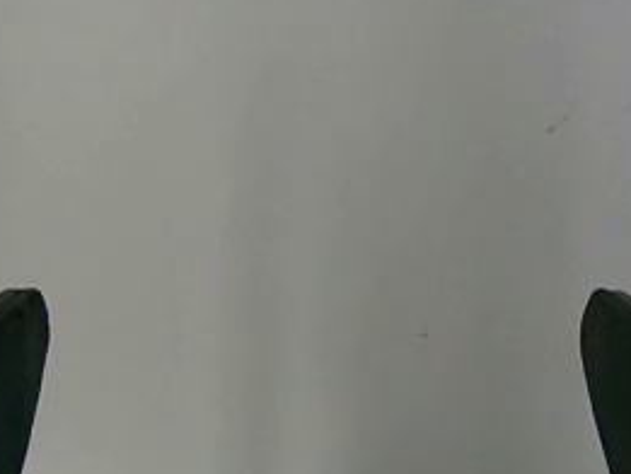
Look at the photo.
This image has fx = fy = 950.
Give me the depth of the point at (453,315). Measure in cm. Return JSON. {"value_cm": 46}
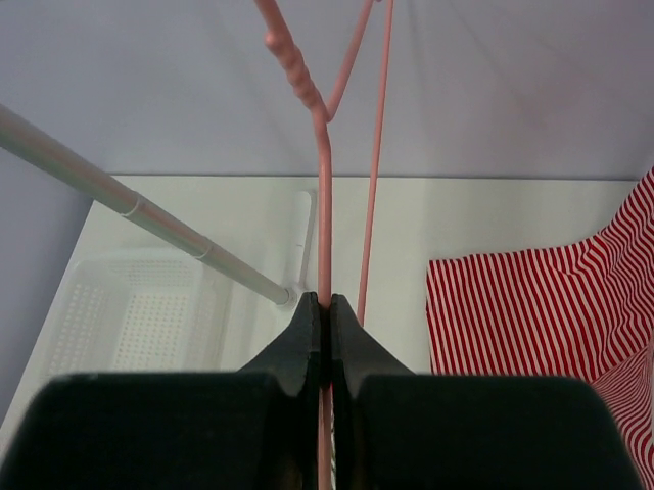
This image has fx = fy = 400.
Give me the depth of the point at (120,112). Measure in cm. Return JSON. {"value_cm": 60}
